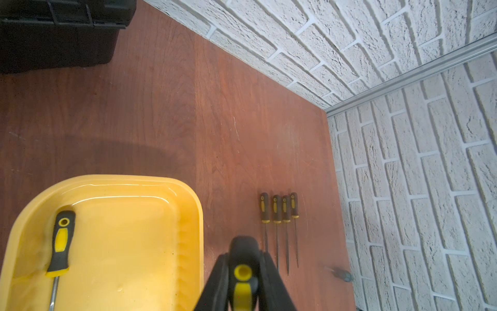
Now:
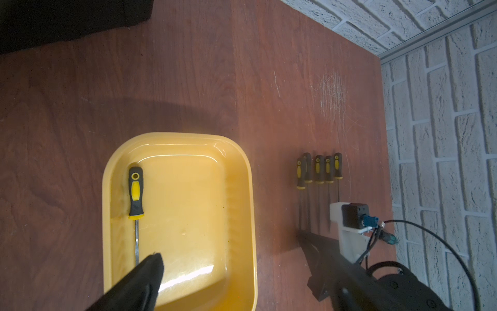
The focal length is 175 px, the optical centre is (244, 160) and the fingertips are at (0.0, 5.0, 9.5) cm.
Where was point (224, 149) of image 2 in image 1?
[176, 191]
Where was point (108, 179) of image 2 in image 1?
[19, 229]
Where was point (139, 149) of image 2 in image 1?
[75, 190]
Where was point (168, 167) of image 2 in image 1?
[109, 210]
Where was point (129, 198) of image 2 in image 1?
[51, 249]
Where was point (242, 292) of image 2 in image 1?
out of view
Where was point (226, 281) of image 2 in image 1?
out of view
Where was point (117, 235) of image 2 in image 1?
[22, 299]
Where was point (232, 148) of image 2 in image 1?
[184, 190]
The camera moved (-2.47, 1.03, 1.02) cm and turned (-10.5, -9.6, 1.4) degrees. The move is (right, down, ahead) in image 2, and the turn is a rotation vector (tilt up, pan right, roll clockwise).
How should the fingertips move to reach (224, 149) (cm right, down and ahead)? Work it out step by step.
Match in image 1: (176, 191)
Lens distortion: small
With the camera's turn undone = (176, 191) rotated by (10.5, 9.6, -1.4) degrees = (209, 159)
Disparity in x = 209 - 224 = -15 px
Pixels from centre = 209 - 244 = -35 px
Depth = (focal length * move right - pixels from centre * move ahead) / disparity = (175 * (-2.47) - (-35) * 1.02) / (-15) = (-432.25 - (-35.7)) / (-15) = -396.55 / (-15) = 26.4 cm
Right of the camera ~ -3.0 cm
Down from the camera ~ -1.5 cm
Offset = (right, down, depth) - fingertips = (-3.0, -1.5, 26.4) - (0.0, 5.0, 9.5) = (-3.0, -6.5, 16.9) cm
Between the fingers? no
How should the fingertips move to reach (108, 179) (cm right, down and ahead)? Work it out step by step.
Match in image 1: (19, 229)
Lens distortion: small, but non-square pixels can throw off triangulation
Estimated depth ~ 16.7 cm
Right of the camera ~ -13.1 cm
Down from the camera ~ 1.7 cm
Offset = (right, down, depth) - fingertips = (-13.1, 1.7, 16.7) - (0.0, 5.0, 9.5) = (-13.1, -3.3, 7.2) cm
Between the fingers? no
